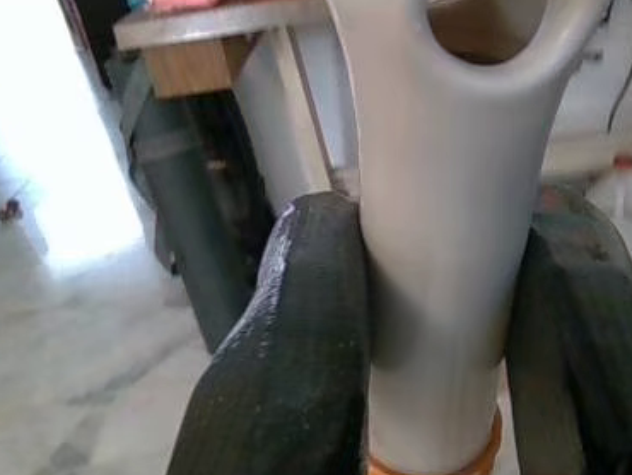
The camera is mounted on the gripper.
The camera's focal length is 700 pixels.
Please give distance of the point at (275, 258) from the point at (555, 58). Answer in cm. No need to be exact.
Roughly 4 centimetres in a straight line.
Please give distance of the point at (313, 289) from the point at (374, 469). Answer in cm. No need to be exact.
Roughly 5 centimetres in a straight line.
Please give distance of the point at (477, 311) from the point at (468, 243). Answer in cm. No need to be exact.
Roughly 1 centimetre in a straight line.
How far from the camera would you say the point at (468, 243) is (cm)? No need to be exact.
Around 8 centimetres.
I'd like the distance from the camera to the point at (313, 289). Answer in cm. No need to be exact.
Looks like 7 centimetres.
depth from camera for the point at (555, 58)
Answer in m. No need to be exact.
It's roughly 0.07 metres from the lens.
